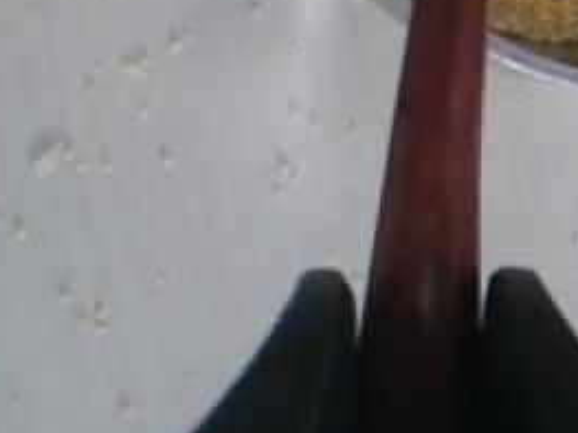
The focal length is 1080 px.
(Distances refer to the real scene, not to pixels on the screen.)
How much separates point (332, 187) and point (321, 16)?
0.03 m

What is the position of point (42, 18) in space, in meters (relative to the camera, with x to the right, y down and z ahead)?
(-0.040, -0.032, 0.180)

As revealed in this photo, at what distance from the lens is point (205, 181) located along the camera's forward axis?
0.20 metres

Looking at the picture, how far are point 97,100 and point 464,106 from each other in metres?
0.09

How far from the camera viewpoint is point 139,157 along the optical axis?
191mm

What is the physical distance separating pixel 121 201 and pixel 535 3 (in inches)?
3.07

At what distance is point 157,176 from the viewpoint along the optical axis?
0.19 metres

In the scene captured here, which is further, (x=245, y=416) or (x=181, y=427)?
(x=181, y=427)

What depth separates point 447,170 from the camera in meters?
0.10

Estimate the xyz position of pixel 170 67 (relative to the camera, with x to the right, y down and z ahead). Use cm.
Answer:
(-2.0, -2.6, 18.9)

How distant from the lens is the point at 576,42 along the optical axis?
0.17 meters

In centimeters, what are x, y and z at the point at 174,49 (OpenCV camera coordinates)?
(-2.0, -2.9, 18.9)

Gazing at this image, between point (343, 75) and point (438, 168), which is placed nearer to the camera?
point (438, 168)

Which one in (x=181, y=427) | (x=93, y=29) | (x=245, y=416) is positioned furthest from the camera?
(x=181, y=427)

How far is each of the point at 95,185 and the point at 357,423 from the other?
0.10m

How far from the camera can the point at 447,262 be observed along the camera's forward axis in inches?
4.09

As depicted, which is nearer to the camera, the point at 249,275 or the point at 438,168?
the point at 438,168

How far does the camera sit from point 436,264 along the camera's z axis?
0.10 metres

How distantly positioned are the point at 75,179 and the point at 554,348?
0.11m

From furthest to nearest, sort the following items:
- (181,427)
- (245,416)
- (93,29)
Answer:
(181,427), (93,29), (245,416)

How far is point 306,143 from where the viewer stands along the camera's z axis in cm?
20.1

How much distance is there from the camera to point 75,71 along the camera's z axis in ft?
0.60

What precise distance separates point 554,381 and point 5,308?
0.12 m
